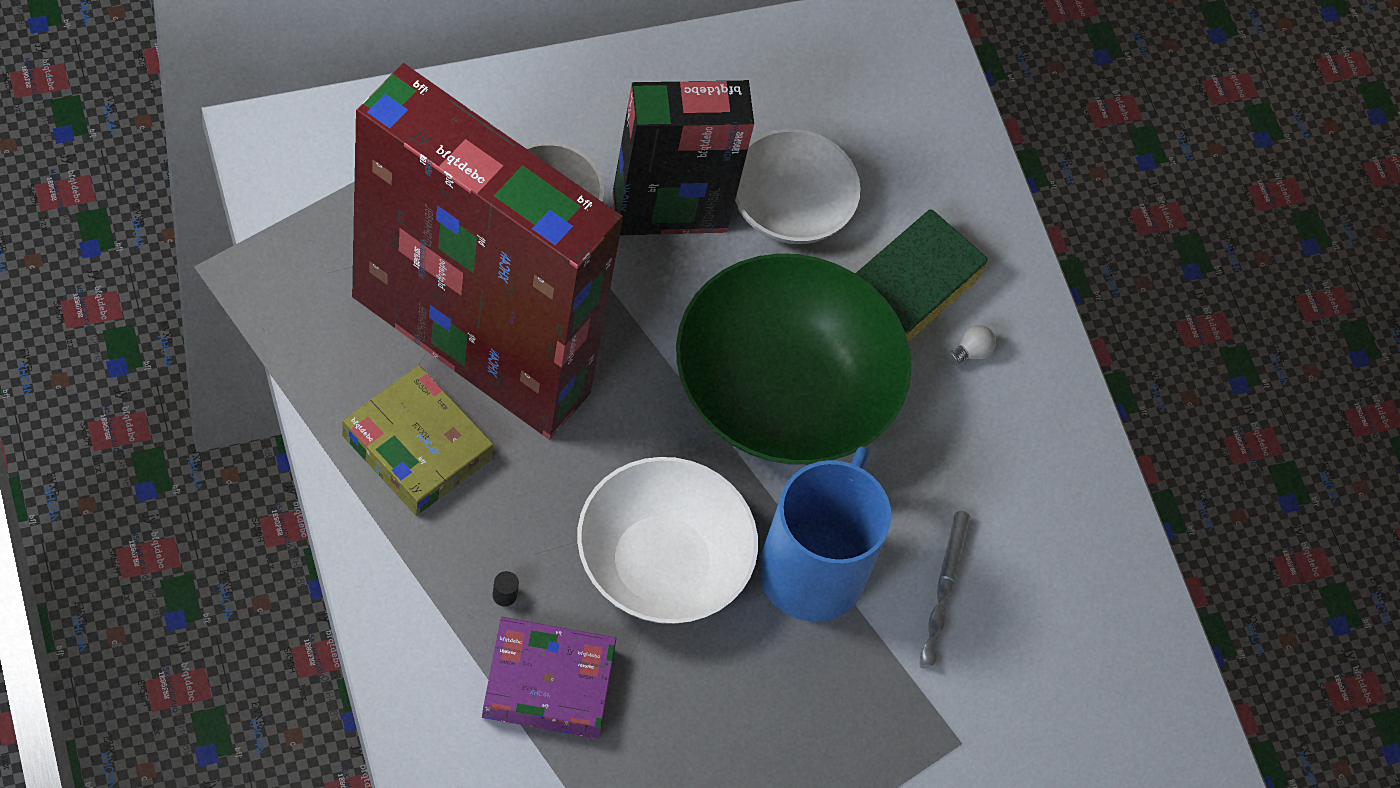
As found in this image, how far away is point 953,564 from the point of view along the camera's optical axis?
2114 mm

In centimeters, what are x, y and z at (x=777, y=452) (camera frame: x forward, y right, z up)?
(213.2, 5.8, -4.4)

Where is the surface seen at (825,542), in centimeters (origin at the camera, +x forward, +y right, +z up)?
(211.7, 9.4, -11.1)

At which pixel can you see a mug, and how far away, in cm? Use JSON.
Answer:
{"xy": [828, 528], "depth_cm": 212.3}

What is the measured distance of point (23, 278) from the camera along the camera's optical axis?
3.136 m

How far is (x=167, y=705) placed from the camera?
9.613ft

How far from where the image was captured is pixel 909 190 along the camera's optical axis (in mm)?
2275

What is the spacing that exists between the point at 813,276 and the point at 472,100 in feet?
1.038

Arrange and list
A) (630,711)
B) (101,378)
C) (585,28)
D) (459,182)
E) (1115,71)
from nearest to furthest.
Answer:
(459,182), (630,711), (585,28), (101,378), (1115,71)

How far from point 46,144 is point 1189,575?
137.4cm

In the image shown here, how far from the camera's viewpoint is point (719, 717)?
2.048m

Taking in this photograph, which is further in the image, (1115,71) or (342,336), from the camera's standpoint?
(1115,71)

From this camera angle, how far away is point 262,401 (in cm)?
300.4

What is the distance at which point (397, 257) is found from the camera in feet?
6.778

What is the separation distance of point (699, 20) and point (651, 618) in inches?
21.79

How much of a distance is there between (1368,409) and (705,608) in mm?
1433

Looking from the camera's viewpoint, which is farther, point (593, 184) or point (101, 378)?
point (101, 378)

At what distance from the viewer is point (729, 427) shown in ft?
7.015
